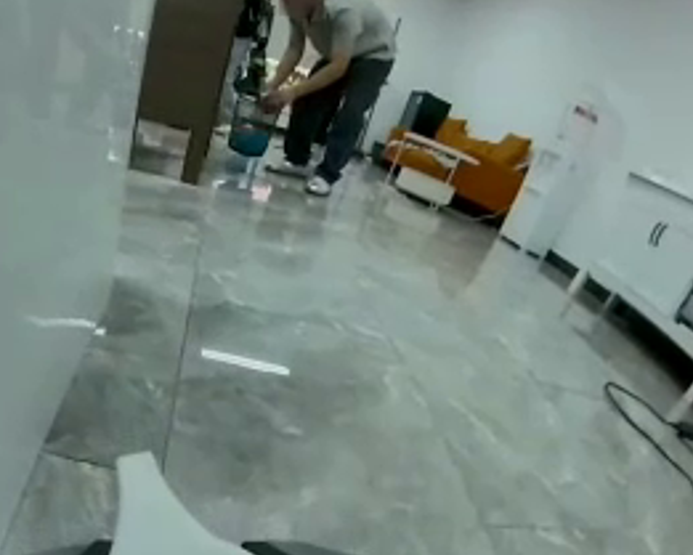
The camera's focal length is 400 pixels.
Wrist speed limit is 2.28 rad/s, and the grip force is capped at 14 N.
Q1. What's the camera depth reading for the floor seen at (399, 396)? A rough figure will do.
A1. ~66 centimeters

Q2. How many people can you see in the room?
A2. There is one person in view.

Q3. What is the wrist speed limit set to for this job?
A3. 2.28 rad/s

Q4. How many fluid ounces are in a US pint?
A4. A US pint contains 16 US fluid ounces.

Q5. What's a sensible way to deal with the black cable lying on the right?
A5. Lift it clear gently, without yanking

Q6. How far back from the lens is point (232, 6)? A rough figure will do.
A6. ~118 centimeters

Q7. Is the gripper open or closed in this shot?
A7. It's hard to tell, because only part of a pale piece and some dark edges show at the bottom of the frame.

